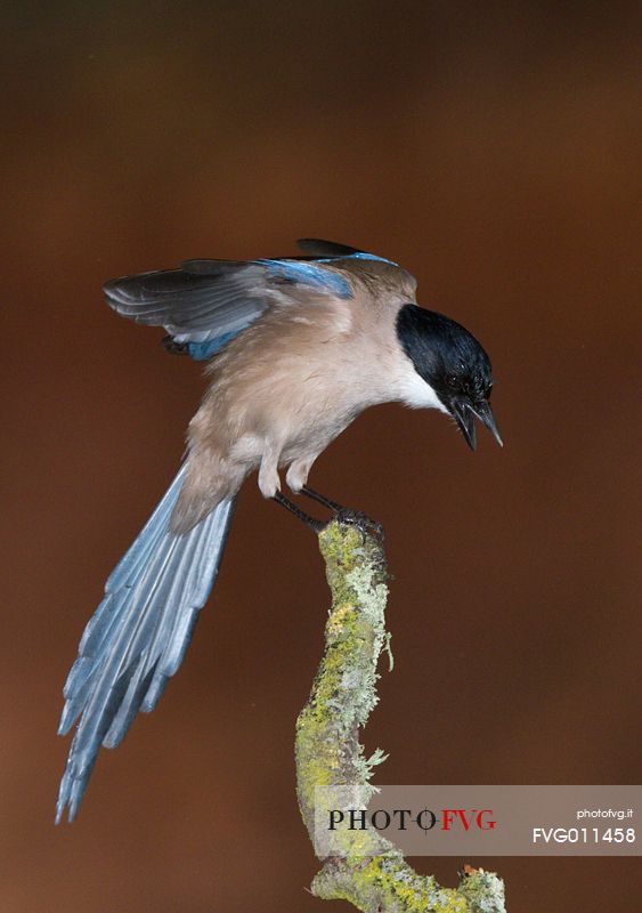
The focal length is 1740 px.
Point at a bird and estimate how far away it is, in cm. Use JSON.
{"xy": [248, 426], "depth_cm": 74.5}
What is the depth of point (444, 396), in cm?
71.4
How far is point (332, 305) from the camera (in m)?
0.743
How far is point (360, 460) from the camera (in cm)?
97.6
